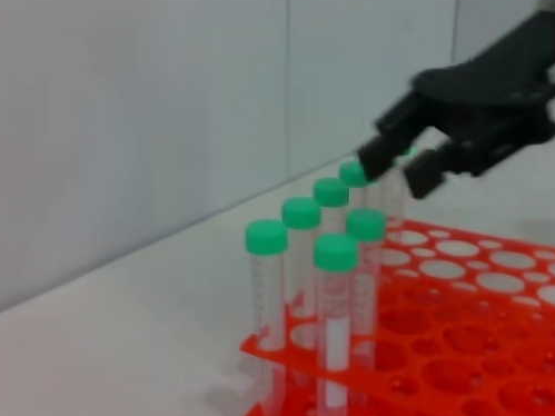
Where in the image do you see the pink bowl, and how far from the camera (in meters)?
I don't see a pink bowl.
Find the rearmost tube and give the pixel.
x=393, y=196
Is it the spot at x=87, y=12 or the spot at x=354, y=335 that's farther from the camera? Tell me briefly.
Farther: the spot at x=87, y=12
